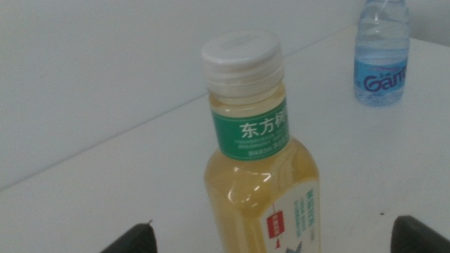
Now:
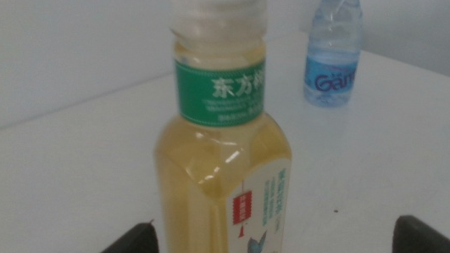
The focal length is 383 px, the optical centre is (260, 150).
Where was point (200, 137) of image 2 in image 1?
[236, 169]
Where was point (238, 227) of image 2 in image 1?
[274, 241]
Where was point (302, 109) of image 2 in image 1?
[352, 110]
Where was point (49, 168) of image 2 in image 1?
[128, 179]
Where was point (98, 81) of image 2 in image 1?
[165, 96]
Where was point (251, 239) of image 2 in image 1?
[288, 249]
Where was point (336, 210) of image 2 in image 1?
[382, 213]
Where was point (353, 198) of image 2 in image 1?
[401, 199]
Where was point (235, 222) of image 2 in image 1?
[270, 237]
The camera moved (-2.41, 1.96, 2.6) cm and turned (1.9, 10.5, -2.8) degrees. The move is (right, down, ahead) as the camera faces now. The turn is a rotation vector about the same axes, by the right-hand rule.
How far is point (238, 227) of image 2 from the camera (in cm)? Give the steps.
Match in image 1: (274, 241)
Lens distortion: small
Without the rotation = (274, 241) rotated by (-1.9, -10.5, 2.8) degrees = (198, 255)
Disparity in x = 198 - 238 = -40 px
Pixels from centre = 198 - 260 = -62 px
Depth = (focal length · move right - pixels from centre · move ahead) / disparity = (383 · (-2.41) - (-62) · 2.6) / (-40) = (-923.03 - (-161.2)) / (-40) = -761.83 / (-40) = 19.0 cm
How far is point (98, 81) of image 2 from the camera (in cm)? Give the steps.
Match in image 1: (165, 96)
Lens distortion: small
Without the rotation = (165, 96) rotated by (-1.9, -10.5, 2.8) degrees = (89, 99)
Disparity in y = 99 - 81 = 18 px
Pixels from centre = 99 - 150 = -51 px
Depth = (focal length · move down - pixels from centre · move ahead) / disparity = (383 · 1.96 - (-51) · 2.6) / 18 = (750.68 - (-132.6)) / 18 = 883.28 / 18 = 49.1 cm
